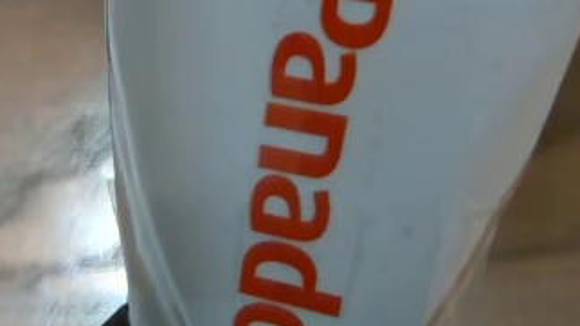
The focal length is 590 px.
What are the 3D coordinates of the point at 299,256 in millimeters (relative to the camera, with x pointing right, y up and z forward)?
(1, -10, 63)

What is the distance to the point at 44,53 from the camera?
0.092 metres

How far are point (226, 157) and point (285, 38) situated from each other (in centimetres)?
1.4

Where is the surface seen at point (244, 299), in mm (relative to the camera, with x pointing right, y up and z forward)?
(-5, -15, 66)

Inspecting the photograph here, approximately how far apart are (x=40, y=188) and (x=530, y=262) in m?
0.087

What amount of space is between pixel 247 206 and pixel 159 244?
0.039 feet

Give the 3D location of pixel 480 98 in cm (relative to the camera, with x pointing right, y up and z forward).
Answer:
(1.8, 0.6, 5.7)

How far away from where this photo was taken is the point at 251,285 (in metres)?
0.065

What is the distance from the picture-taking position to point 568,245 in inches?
4.02

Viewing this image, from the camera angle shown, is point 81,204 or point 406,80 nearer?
point 406,80

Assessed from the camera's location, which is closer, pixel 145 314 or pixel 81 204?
pixel 145 314

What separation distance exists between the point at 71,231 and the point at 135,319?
0.131 feet

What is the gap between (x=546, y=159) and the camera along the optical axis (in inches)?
3.75

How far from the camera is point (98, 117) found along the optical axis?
96 millimetres

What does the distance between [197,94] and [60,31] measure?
4.3cm

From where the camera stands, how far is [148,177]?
0.210ft

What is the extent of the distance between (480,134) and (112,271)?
3.02 inches

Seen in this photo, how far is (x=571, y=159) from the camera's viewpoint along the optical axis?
0.312 feet

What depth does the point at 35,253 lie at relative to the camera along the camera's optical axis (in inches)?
4.27

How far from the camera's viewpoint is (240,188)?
61 millimetres
